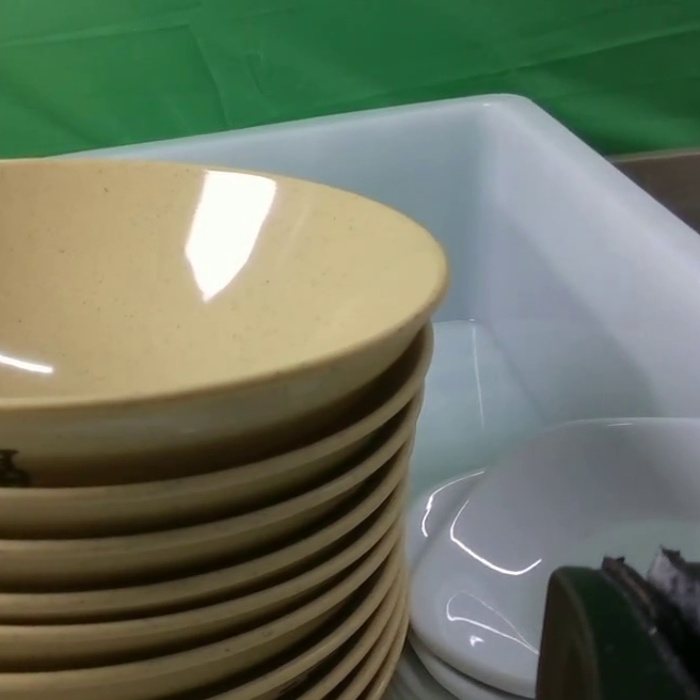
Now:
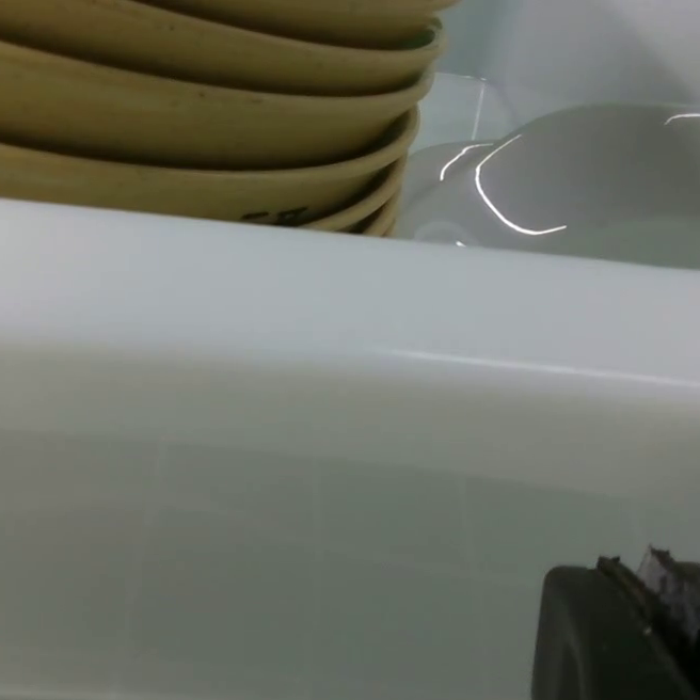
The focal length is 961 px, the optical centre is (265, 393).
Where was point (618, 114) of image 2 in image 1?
[569, 436]
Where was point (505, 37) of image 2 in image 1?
[482, 281]
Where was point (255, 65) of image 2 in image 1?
[251, 612]
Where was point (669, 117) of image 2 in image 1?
[616, 425]
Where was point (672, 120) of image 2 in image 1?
[619, 427]
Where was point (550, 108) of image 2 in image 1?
[534, 349]
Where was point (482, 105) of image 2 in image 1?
[477, 344]
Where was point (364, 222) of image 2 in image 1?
[369, 643]
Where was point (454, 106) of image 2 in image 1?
[451, 351]
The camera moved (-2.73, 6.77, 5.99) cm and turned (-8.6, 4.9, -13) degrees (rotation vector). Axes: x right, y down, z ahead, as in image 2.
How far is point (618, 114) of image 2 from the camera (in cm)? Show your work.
Same point in image 1: (569, 436)
Lens distortion: small
Without the rotation = (569, 436) rotated by (8.6, -4.9, 13) degrees = (480, 350)
Disparity in y = 350 - 114 = 236 px
Pixels from centre = 350 - 393 = -43 px
Depth = (focal length * move down - pixels from centre * move ahead) / disparity = (961 * 6.77 - (-43) * 5.99) / 236 = (6505.97 - (-257.57)) / 236 = 6763.54 / 236 = 28.7 cm
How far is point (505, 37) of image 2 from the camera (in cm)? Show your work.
Same point in image 1: (482, 281)
Lens distortion: small
Without the rotation = (482, 281) rotated by (8.6, -4.9, 13) degrees = (438, 179)
Disparity in y = 179 - 37 = 142 px
Pixels from centre = 179 - 393 = -214 px
Depth = (focal length * move down - pixels from centre * move ahead) / disparity = (961 * 6.77 - (-214) * 5.99) / 142 = (6505.97 - (-1281.86)) / 142 = 7787.83 / 142 = 54.8 cm
